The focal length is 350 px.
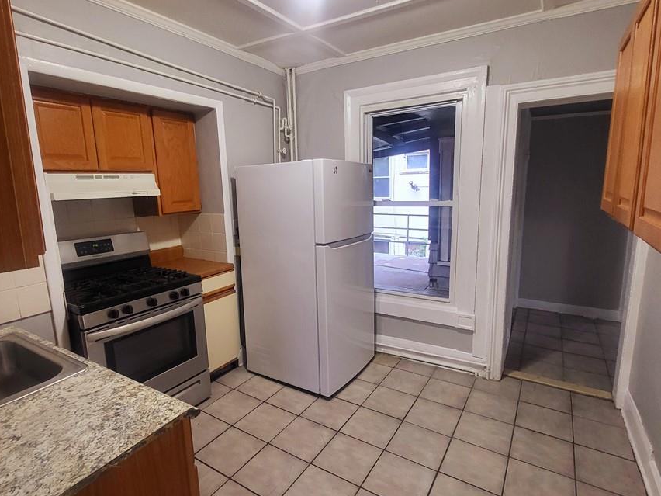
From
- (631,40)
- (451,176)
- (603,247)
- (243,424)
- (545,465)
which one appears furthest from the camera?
(603,247)

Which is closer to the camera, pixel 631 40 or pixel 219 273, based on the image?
pixel 631 40

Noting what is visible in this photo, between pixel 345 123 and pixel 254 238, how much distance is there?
3.98ft

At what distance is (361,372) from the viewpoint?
2.78m

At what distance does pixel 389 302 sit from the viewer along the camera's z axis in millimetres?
2947

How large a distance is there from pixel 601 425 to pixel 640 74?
1.98 m

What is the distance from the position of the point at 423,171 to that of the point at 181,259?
2.12 meters

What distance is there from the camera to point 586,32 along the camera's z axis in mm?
2055

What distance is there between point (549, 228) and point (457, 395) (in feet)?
8.56

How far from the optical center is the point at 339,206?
7.64 ft

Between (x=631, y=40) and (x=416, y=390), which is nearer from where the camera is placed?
(x=631, y=40)

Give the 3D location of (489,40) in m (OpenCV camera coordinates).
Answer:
(1.04, -1.37, 2.30)

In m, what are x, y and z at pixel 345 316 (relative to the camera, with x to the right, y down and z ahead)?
(0.10, 0.49, 2.50)

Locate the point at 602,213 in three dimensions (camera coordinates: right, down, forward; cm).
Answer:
(295, -38, 381)

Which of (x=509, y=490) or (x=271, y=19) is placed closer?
(x=509, y=490)

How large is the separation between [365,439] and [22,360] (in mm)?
1725

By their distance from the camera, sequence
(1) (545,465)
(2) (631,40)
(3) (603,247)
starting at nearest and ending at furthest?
(2) (631,40) → (1) (545,465) → (3) (603,247)

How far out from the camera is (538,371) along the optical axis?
2.78 meters

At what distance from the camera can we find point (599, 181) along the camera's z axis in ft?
12.2

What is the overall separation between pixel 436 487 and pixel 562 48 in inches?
102

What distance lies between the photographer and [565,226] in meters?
3.98

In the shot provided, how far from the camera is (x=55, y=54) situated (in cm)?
167

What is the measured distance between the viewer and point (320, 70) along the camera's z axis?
9.57 feet
